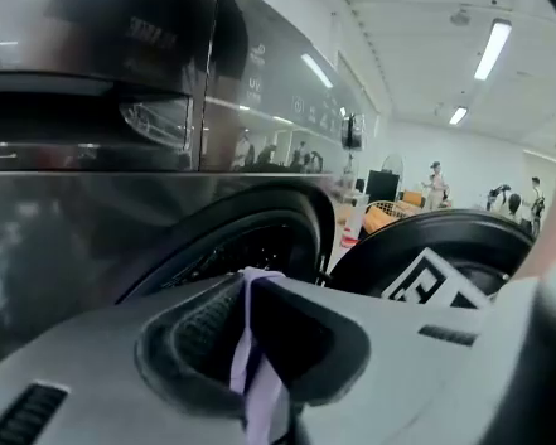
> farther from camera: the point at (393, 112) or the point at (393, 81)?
point at (393, 112)
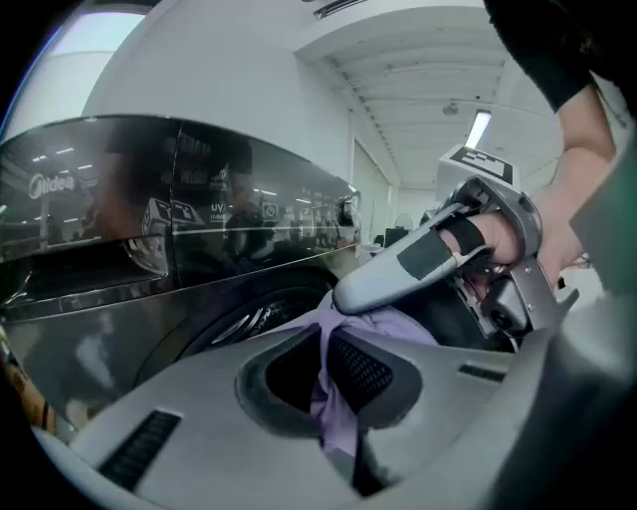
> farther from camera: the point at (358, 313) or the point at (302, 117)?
point at (302, 117)
